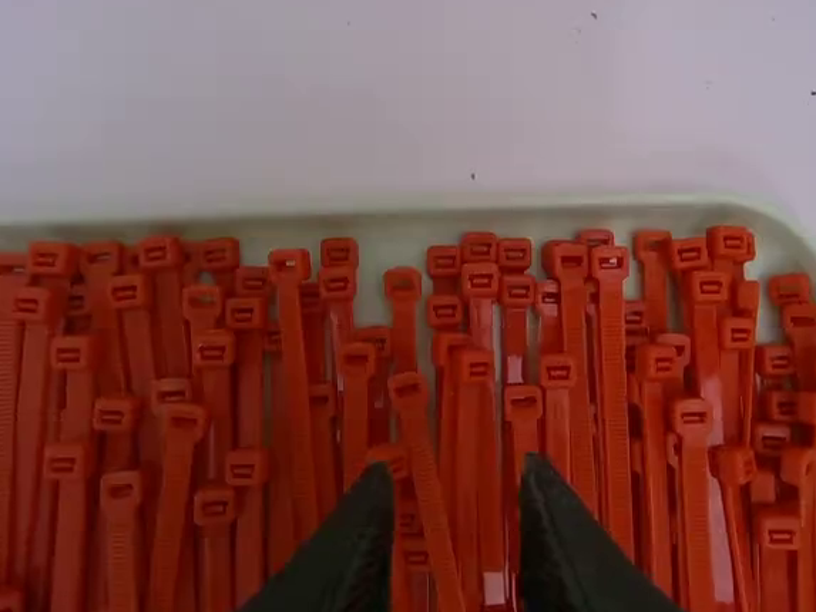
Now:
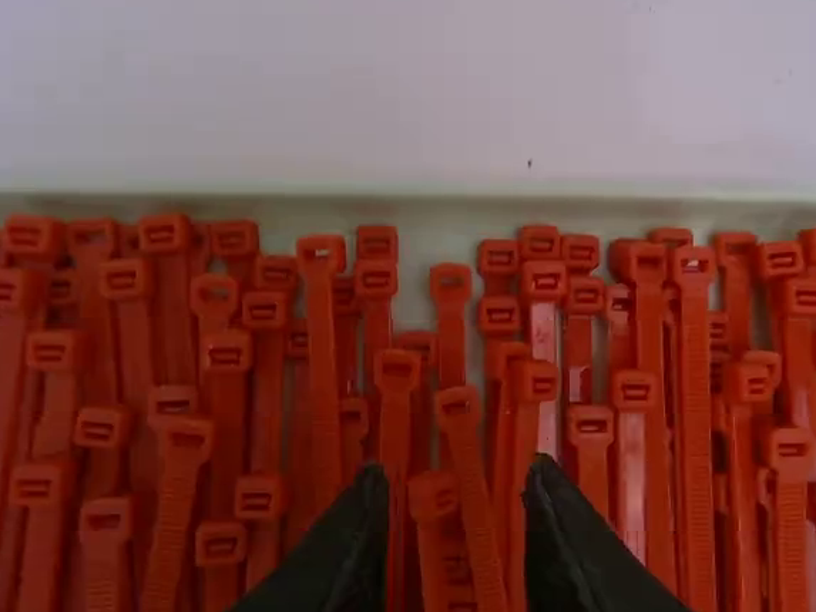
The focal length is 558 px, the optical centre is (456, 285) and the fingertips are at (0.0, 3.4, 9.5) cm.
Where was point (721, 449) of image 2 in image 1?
[636, 419]
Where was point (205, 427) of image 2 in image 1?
[198, 411]
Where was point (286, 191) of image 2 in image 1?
[260, 212]
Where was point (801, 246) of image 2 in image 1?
[705, 242]
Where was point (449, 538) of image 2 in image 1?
[404, 499]
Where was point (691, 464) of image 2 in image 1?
[610, 433]
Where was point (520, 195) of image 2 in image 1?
[460, 207]
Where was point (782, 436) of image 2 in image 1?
[685, 406]
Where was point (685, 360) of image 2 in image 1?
[603, 344]
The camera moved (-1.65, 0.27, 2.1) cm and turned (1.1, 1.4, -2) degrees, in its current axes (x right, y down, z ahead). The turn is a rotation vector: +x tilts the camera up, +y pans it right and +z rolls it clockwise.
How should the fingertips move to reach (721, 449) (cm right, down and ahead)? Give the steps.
Match in image 1: (636, 419)
Lens distortion: small
With the camera's turn undone = (636, 419) rotated by (-1.1, -1.4, 2) degrees = (617, 435)
Disparity in x = 617 - 721 = -104 px
Pixels from centre = 617 - 456 = 161 px
Depth = (focal length * move right - pixels from centre * move ahead) / disparity = (558 * (-1.65) - 161 * 2.1) / (-104) = (-920.7 - 338.1) / (-104) = -1258.8 / (-104) = 12.1 cm
Right of the camera = (x - centre x) * depth / focal length = (721 - 456) * 12.1 / 558 = 5.7 cm
Down from the camera = (y - centre y) * depth / focal length = (449 - 285) * 12.1 / 558 = 3.6 cm
Offset = (right, down, depth) - fingertips = (5.7, 3.6, 12.1) - (0.0, 3.4, 9.5) = (5.7, 0.2, 2.6) cm
Between the fingers? no
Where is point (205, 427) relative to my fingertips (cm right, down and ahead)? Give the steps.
Match in image 1: (198, 411)
Lens distortion: small
With the camera's turn undone = (198, 411) rotated by (-1.1, -1.4, 2) degrees = (176, 414)
Disparity in x = 176 - 205 = -29 px
Pixels from centre = 176 - 456 = -280 px
Depth = (focal length * move right - pixels from centre * move ahead) / disparity = (558 * (-1.65) - (-280) * 2.1) / (-29) = (-920.7 - (-588)) / (-29) = -332.7 / (-29) = 11.5 cm
Right of the camera = (x - centre x) * depth / focal length = (205 - 456) * 11.5 / 558 = -5.2 cm
Down from the camera = (y - centre y) * depth / focal length = (427 - 285) * 11.5 / 558 = 2.9 cm
Offset = (right, down, depth) - fingertips = (-5.2, 2.9, 11.5) - (0.0, 3.4, 9.5) = (-5.2, -0.5, 2.0) cm
Between the fingers? no
